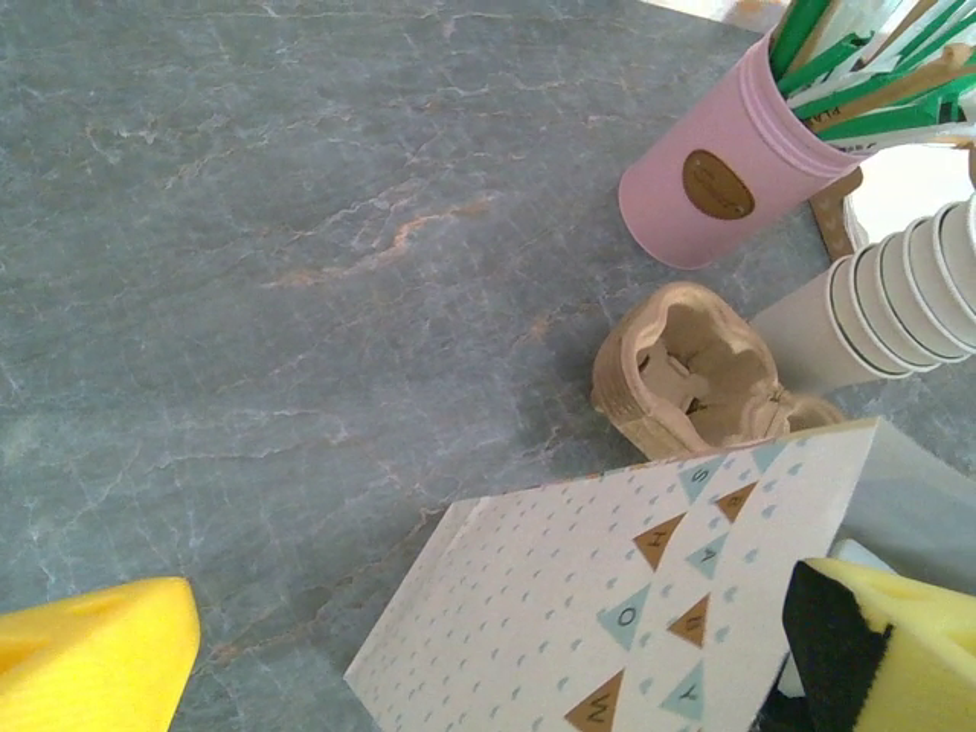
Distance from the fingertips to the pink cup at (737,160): 14.8 inches.
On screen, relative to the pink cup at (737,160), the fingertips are lower.
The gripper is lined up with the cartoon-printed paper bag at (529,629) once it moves 0.5 inches to the right and 3.3 inches down.
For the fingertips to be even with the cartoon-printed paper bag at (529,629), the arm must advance 2.5 inches.
